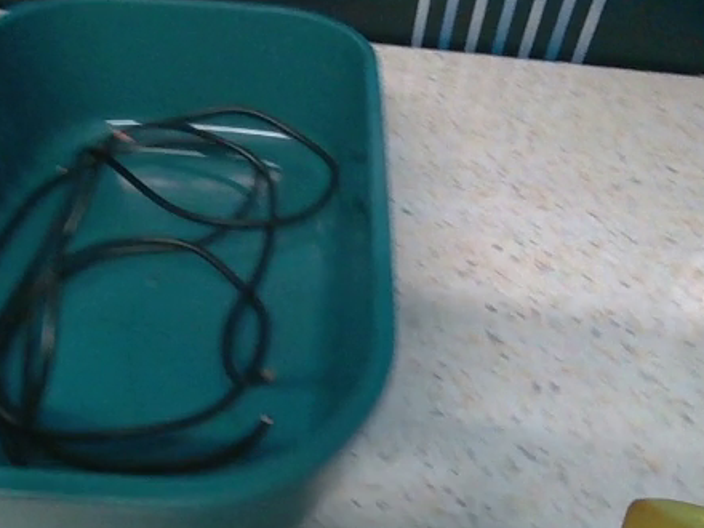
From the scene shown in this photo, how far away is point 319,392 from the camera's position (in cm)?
20.5

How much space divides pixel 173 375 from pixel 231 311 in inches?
1.35

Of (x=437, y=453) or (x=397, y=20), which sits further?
(x=397, y=20)

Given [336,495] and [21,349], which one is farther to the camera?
[21,349]

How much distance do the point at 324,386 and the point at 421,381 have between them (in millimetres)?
38

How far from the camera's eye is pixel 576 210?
31.4 cm

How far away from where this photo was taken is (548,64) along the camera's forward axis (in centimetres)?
43.7

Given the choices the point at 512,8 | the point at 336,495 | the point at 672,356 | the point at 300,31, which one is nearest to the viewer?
the point at 336,495

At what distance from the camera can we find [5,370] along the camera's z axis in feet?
0.655

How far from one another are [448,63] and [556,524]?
1.032 feet

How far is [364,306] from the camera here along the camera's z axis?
0.172 meters

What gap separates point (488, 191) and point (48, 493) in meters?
0.255

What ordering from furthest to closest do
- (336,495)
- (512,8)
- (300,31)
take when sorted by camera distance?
(512,8), (300,31), (336,495)

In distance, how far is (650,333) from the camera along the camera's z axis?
25.6 cm

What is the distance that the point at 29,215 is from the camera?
0.853 ft

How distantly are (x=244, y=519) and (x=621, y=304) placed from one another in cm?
19.2

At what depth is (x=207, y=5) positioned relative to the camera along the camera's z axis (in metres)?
0.288

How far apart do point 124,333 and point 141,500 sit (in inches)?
4.63

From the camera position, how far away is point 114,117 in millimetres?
309

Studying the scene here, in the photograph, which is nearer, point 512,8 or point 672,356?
point 672,356

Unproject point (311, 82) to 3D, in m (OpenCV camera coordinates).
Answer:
(-0.020, -0.085, 0.298)

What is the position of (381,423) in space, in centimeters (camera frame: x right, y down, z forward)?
(1.0, 5.3, 20.8)

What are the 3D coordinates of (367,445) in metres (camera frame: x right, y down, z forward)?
(0.005, 0.059, 0.201)
